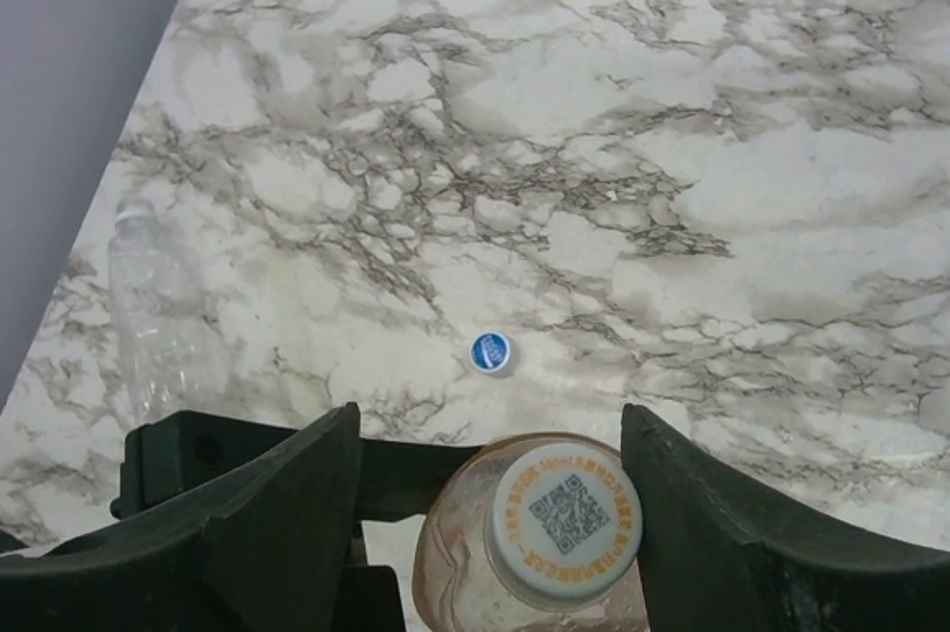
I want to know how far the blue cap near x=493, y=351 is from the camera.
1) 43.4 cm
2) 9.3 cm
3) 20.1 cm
1) 43.4 cm
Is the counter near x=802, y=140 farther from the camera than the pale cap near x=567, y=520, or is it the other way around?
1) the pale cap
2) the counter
2) the counter
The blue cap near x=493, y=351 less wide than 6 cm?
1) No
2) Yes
2) Yes
